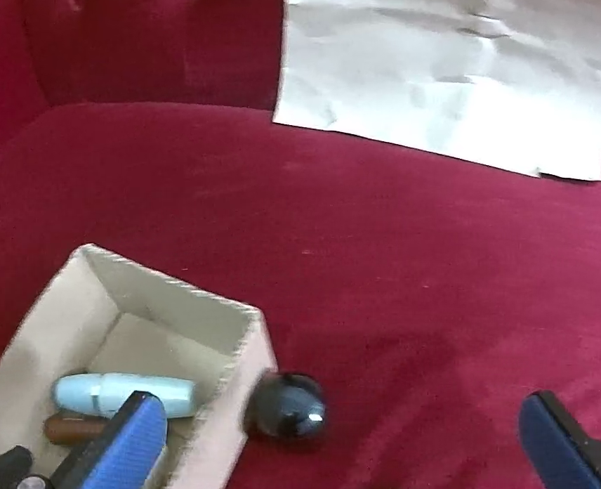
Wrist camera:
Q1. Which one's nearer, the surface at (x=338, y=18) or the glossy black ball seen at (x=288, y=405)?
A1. The glossy black ball seen at (x=288, y=405).

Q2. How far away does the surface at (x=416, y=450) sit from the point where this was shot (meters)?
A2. 0.206 meters.

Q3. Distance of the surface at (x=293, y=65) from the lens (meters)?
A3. 0.375 meters.

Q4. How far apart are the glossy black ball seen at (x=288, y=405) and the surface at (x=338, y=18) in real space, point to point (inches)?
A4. 12.1 inches.

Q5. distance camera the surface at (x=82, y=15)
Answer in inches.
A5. 16.9 inches.

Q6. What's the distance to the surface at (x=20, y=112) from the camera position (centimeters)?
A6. 49.4 centimeters.

